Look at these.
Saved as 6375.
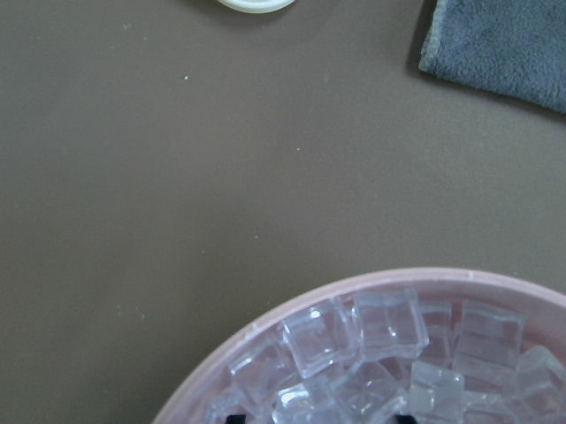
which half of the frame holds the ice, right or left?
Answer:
right
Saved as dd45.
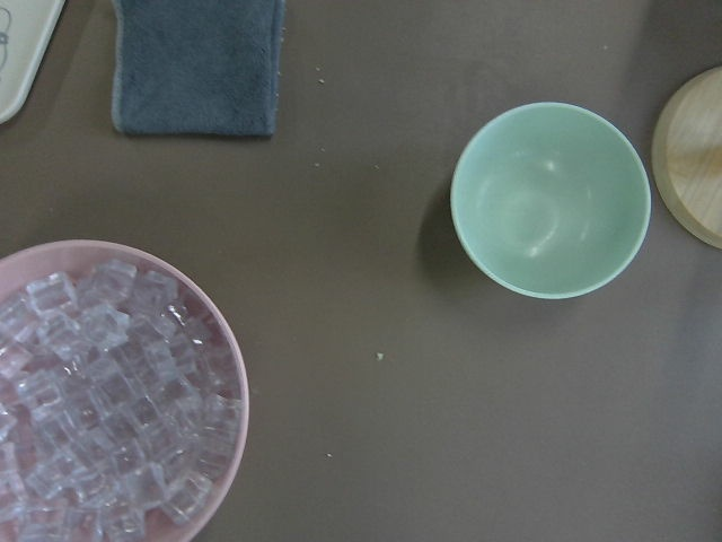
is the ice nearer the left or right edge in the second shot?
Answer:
left
